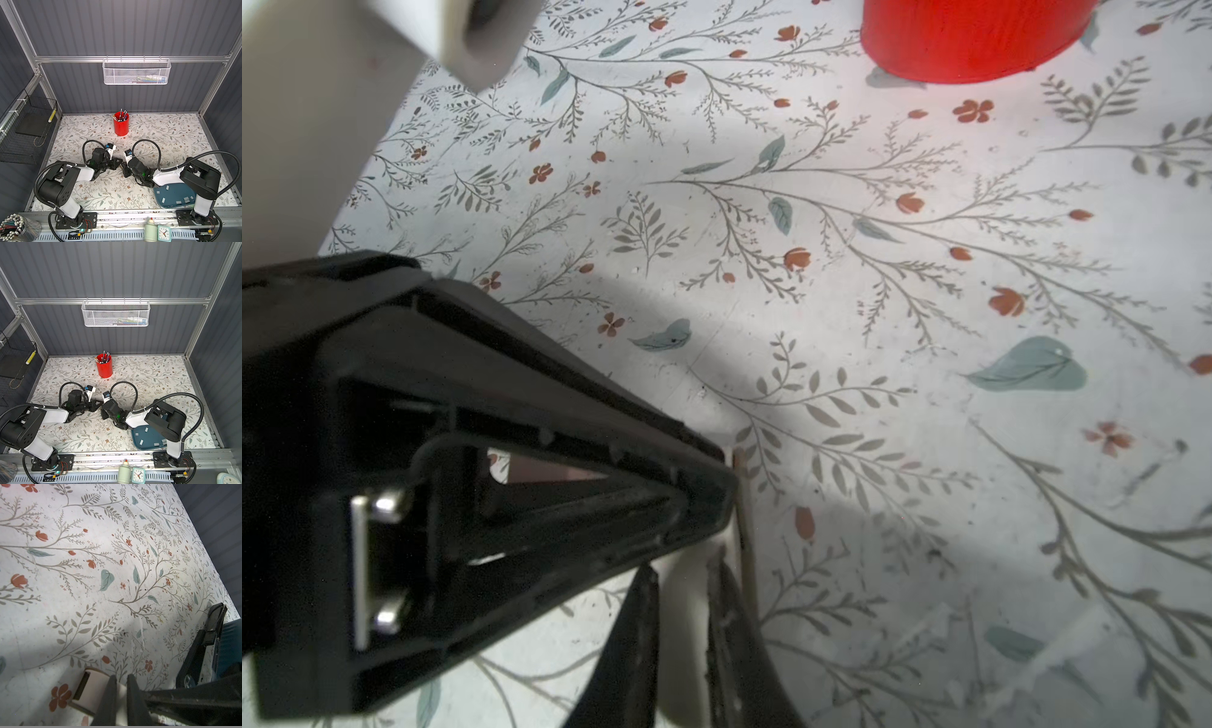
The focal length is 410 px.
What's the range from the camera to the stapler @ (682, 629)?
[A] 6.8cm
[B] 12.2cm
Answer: B
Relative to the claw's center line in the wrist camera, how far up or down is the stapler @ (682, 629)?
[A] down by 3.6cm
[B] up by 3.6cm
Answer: A
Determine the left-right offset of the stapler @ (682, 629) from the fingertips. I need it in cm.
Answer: right by 0.1cm
